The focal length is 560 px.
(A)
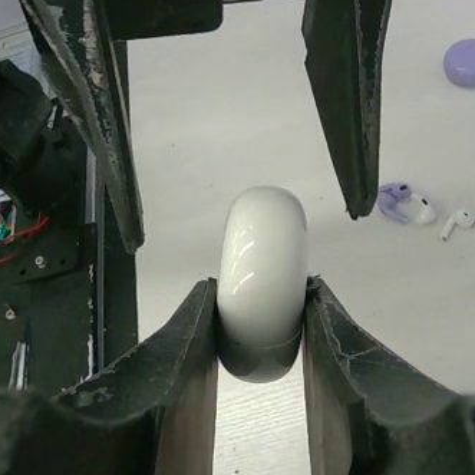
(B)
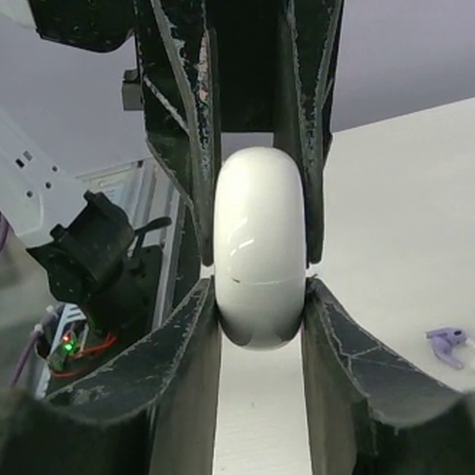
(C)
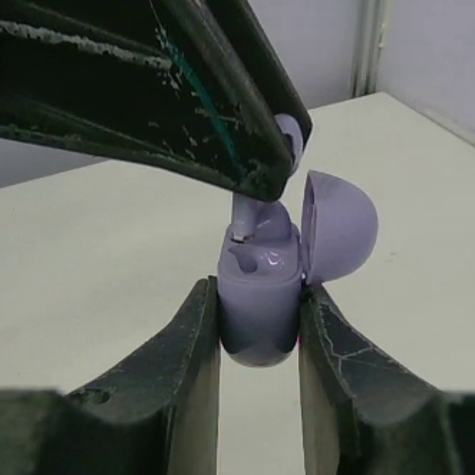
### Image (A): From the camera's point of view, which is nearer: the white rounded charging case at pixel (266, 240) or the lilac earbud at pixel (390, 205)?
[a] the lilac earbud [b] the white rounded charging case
b

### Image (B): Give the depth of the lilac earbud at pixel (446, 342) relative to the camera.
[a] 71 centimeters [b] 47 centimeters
b

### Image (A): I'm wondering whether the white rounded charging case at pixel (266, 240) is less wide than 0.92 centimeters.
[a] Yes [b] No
b

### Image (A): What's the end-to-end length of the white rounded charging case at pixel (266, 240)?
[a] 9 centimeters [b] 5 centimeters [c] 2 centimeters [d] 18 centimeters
b

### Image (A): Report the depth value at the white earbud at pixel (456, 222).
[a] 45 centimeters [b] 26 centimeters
a

